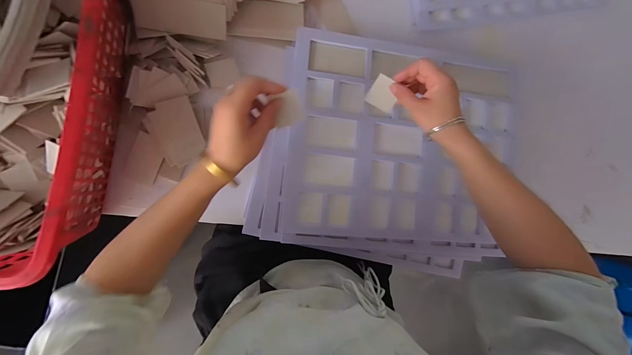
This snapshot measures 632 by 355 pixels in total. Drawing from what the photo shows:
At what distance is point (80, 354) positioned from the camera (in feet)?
0.796

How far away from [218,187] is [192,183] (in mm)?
30

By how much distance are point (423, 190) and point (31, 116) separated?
590 millimetres

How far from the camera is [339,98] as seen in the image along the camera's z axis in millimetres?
475

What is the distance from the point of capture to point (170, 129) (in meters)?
0.469

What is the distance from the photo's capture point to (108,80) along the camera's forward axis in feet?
1.352

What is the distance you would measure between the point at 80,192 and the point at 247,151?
0.254 meters

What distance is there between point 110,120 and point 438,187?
557mm

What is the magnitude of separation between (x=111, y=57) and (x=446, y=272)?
68.3cm

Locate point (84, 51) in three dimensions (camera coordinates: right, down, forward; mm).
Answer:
(-276, -151, 328)

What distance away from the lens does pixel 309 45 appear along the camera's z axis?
471mm

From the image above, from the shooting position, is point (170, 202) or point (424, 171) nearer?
point (170, 202)

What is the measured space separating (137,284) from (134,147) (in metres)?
0.256

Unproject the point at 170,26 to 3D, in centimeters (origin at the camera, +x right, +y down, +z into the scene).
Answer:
(-24.0, -25.1, 45.6)

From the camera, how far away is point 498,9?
0.572 metres

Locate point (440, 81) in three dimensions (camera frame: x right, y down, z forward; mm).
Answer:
(160, -124, 353)

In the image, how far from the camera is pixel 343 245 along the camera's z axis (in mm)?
488

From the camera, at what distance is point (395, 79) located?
1.299 feet

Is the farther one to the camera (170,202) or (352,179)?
(352,179)

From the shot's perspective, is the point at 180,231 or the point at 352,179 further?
the point at 352,179

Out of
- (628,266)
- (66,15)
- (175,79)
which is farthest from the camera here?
(628,266)

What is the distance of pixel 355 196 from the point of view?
0.476 metres

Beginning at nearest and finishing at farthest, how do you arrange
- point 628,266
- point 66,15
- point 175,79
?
point 66,15, point 175,79, point 628,266
